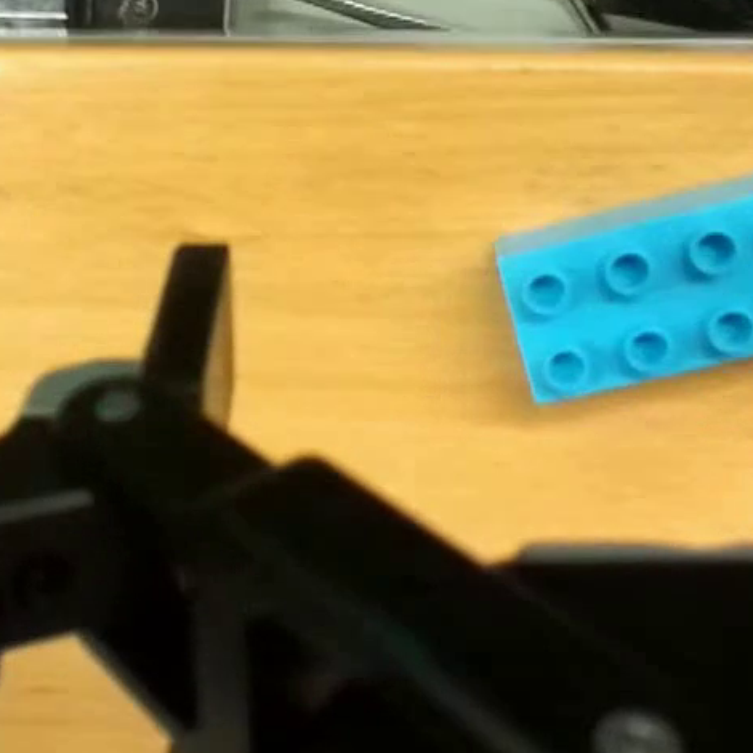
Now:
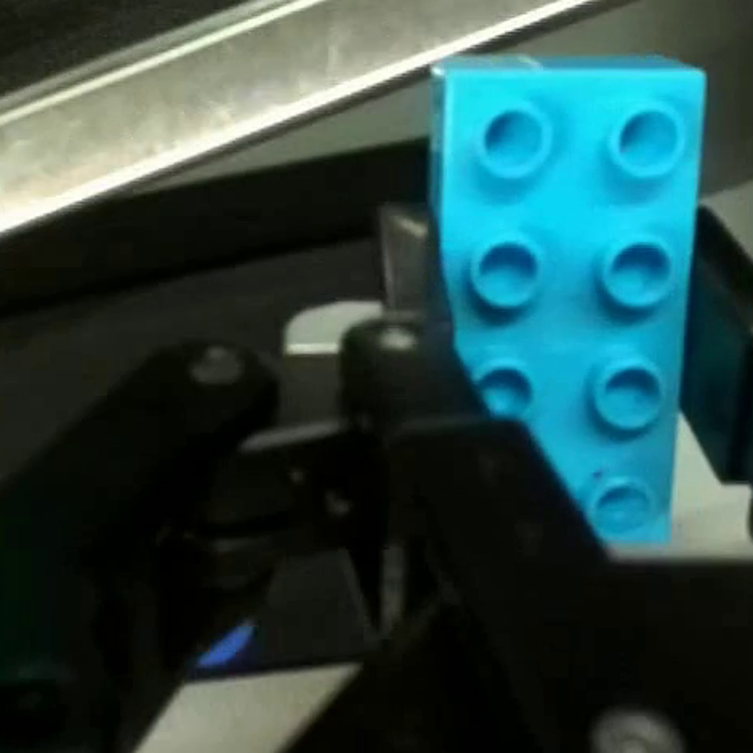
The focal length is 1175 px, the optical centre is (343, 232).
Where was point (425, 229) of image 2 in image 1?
moved
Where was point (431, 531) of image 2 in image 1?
on the gripper
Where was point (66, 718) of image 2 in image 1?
on the gripper
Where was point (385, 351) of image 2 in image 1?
on the gripper
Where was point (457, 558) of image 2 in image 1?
on the gripper
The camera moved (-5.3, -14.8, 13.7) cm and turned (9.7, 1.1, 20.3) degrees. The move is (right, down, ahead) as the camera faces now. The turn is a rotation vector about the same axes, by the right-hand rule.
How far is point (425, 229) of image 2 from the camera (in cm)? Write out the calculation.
Same point in image 1: it moved, so can't triangulate
Estimated depth: about 15.6 cm
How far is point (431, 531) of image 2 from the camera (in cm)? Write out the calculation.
Same point in image 1: it moves with the camera, so can't triangulate
Estimated depth: about 8.9 cm
